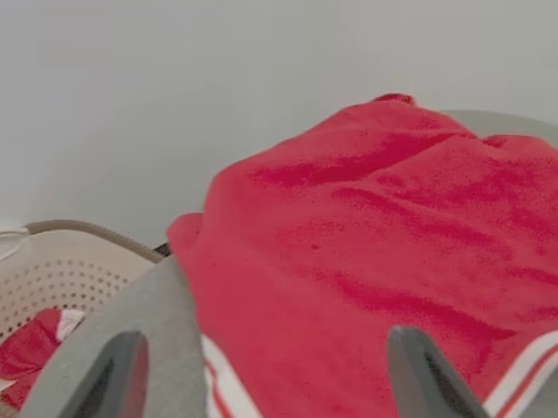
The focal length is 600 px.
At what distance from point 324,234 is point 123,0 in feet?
1.652

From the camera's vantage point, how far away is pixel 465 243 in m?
0.332

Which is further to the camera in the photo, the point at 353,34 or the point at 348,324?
the point at 353,34

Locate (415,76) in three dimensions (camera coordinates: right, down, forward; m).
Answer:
(0.166, -0.161, 0.763)

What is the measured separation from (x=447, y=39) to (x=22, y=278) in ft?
1.926

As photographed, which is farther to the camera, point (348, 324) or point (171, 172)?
point (171, 172)

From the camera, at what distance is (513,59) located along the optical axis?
67.8 centimetres

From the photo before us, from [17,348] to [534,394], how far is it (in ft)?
2.111

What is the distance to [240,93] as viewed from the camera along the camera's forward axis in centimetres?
91.9

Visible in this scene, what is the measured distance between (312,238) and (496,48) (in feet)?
1.501

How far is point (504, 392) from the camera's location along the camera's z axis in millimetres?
247

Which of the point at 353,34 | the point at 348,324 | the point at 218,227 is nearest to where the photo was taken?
the point at 348,324

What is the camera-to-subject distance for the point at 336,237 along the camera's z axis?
13.24 inches

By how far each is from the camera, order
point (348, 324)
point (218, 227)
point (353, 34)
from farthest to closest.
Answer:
point (353, 34), point (218, 227), point (348, 324)

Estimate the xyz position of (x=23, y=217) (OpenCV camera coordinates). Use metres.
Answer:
(-0.313, 0.011, 0.739)

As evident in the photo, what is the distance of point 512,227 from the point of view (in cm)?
33.7

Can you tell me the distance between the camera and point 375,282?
294 millimetres

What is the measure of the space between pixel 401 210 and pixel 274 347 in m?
0.138

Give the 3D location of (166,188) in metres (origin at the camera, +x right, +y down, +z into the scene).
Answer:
(-0.165, -0.029, 0.886)

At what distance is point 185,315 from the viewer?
293mm

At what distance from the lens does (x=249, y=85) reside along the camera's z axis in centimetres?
92.2

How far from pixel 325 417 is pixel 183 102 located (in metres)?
0.679

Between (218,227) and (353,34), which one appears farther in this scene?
(353,34)
